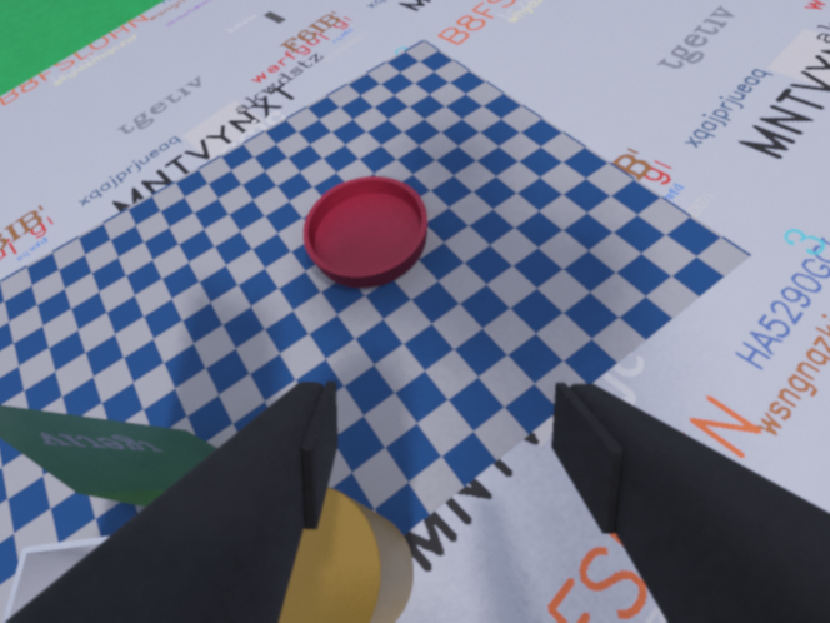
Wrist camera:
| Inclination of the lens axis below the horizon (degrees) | 62 |
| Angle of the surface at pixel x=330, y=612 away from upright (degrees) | 90 |
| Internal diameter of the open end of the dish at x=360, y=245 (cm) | 6 |
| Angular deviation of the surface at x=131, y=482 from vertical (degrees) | 10 |
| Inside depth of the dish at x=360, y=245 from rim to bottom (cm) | 1 |
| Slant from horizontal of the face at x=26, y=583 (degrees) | 90 |
